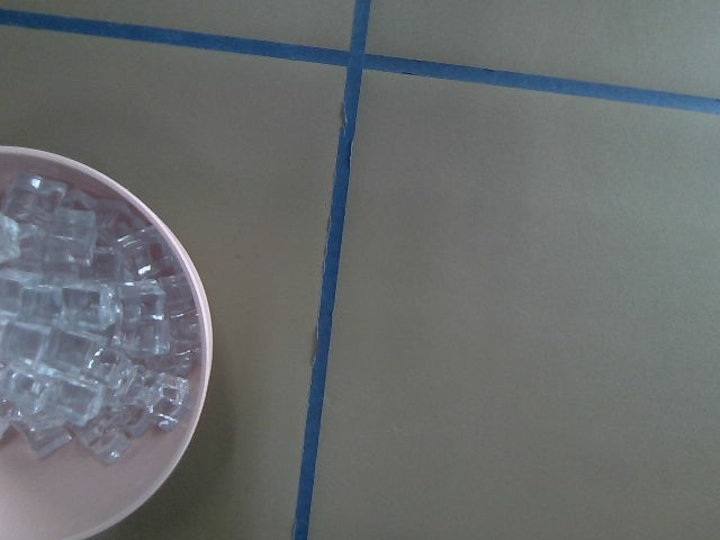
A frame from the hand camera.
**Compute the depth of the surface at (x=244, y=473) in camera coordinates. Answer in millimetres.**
356 mm

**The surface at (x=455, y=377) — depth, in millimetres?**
357 mm

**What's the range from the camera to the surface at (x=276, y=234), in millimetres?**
349 mm

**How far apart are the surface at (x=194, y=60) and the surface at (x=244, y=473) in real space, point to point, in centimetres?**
27.9 cm

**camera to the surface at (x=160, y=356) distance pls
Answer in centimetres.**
29.8 cm

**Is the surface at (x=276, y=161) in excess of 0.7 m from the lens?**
nope

